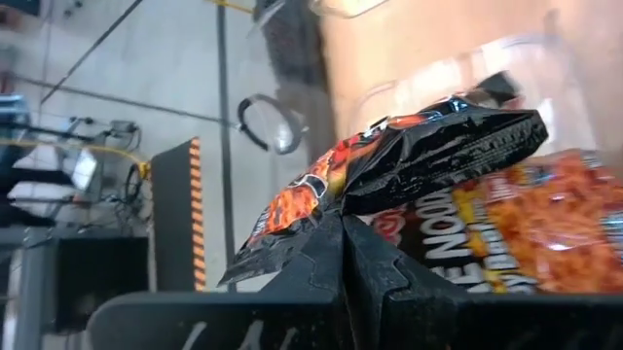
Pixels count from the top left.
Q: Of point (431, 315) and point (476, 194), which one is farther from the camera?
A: Point (476, 194)
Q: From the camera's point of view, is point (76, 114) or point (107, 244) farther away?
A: Point (76, 114)
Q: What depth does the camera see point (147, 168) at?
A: 7.5 ft
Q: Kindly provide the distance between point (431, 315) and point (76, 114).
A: 13.8 ft
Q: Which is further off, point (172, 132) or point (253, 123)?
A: Point (172, 132)
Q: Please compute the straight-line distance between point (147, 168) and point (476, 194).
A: 8.2 ft
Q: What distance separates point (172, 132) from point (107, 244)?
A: 2.7 ft
